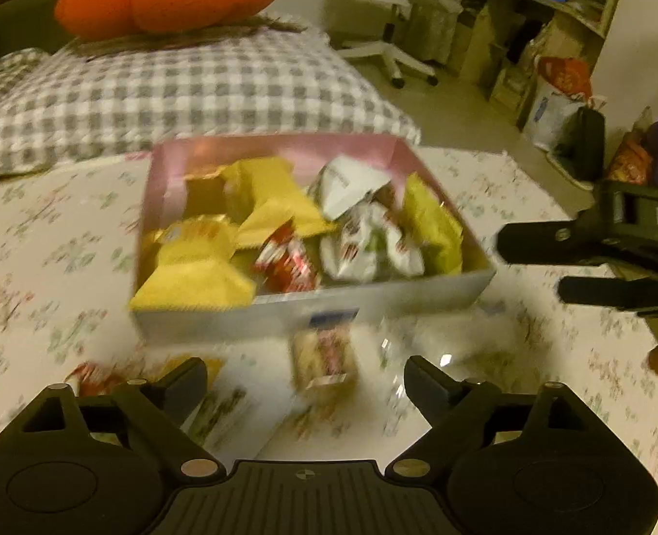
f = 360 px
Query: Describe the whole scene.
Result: An open box holding several wrapped items sits on a flowery cloth, with a few more wrappers lying in front of it. Black gripper parts show along the bottom and right edges. Behind the box are a checked fabric item with something orange on top, a white wheeled base on the floor, and some bags and shelves.
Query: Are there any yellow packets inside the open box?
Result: Yes, there are.
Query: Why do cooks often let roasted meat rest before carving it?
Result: Resting helps the meat hold on to more of its juices when it is cut.
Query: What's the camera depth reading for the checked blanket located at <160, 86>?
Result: 34.4cm
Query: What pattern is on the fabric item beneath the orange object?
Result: A grey and white check
